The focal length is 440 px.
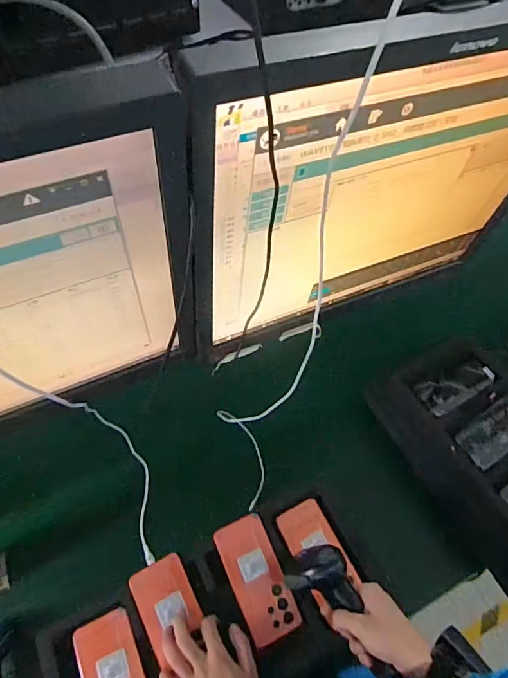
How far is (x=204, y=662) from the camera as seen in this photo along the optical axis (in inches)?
22.36

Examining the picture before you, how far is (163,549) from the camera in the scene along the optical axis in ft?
2.162

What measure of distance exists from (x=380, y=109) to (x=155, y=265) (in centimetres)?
18.7

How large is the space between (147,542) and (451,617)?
1077 mm

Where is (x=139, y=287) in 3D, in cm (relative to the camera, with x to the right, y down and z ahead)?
(-8.7, -3.9, 33.2)

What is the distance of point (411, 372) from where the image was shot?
852 mm

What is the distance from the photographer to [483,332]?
3.030ft

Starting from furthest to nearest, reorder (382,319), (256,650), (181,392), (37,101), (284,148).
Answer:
(382,319)
(181,392)
(256,650)
(284,148)
(37,101)

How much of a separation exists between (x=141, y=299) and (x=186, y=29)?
21.2 centimetres

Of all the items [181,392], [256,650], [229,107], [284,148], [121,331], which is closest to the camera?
[229,107]

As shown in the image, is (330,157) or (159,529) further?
(159,529)

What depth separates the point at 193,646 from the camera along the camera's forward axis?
0.580m

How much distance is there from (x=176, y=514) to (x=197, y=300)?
17.35 inches

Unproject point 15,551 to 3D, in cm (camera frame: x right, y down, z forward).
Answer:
(-40.4, 36.0, 74.1)

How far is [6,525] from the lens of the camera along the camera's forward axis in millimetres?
731

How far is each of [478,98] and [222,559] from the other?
64.7 cm

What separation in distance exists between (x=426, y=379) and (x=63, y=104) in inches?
30.66

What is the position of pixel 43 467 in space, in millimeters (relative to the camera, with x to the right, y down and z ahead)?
(-376, 229, 781)

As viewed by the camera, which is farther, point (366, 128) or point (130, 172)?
point (366, 128)

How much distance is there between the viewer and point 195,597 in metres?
0.637

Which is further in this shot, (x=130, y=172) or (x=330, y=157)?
(x=330, y=157)

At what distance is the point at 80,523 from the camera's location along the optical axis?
83.2 centimetres

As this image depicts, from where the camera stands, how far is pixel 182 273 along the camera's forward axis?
1.126 feet
